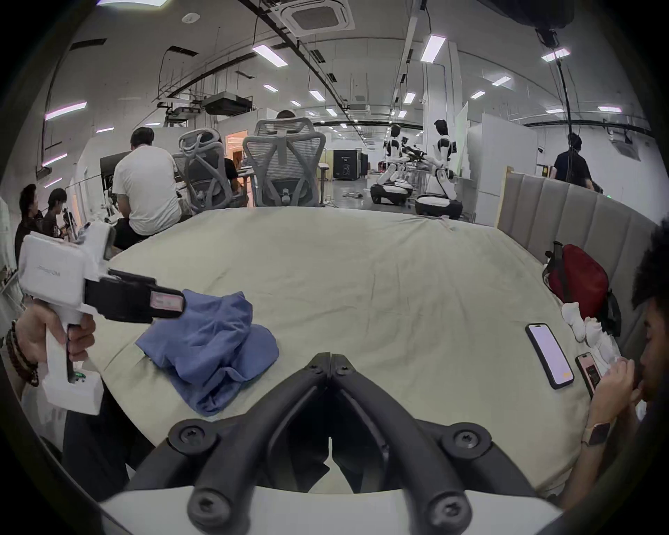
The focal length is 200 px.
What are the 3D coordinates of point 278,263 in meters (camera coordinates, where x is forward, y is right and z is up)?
(0.515, -0.151, 0.013)

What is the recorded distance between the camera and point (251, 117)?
16.982ft

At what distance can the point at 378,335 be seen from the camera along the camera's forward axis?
0.301 m

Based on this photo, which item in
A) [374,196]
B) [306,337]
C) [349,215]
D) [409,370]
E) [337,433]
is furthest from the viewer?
[374,196]

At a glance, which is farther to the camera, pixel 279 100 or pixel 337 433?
pixel 279 100

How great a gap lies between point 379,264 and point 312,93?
7643 mm

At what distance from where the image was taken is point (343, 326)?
32.0 centimetres

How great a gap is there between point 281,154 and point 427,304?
1086 millimetres

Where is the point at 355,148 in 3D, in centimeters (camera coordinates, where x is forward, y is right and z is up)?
(629.9, 75.2, 431.3)

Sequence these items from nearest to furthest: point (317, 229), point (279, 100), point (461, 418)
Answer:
point (461, 418) → point (317, 229) → point (279, 100)

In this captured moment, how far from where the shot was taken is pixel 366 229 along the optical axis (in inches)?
29.96

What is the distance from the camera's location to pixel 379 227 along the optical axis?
2.555ft

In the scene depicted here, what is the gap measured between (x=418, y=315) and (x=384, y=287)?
0.105 m

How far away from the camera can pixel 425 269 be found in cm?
48.9

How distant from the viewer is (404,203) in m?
3.458

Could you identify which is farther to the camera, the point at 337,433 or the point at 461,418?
the point at 461,418

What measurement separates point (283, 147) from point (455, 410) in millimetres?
1255

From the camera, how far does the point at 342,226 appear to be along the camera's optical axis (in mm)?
798

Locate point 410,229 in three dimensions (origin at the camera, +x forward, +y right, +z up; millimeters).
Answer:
(778, 314, 160)

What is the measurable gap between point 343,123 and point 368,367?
26.250 ft

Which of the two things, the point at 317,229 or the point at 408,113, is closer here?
the point at 317,229

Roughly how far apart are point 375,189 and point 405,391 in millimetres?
3686

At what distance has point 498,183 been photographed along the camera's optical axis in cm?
205.0
